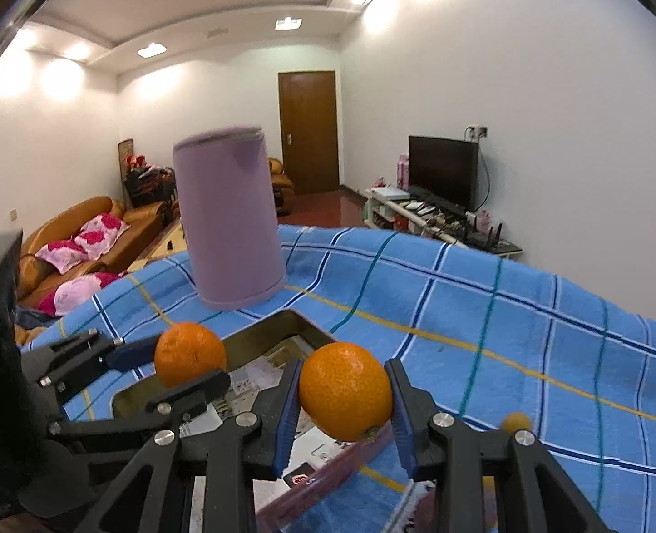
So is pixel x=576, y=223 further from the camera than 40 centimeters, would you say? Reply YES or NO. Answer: YES.
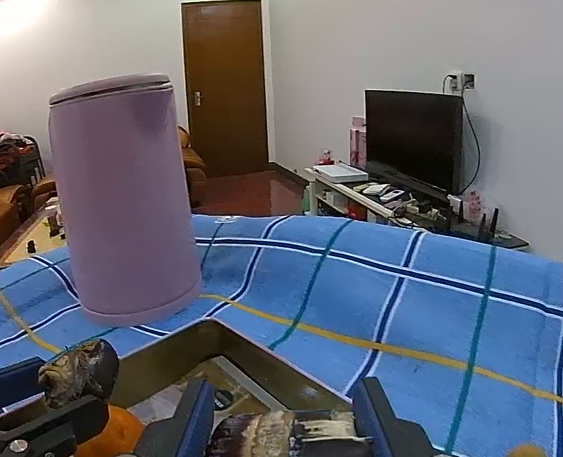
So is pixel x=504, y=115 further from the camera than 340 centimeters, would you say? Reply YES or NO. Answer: NO.
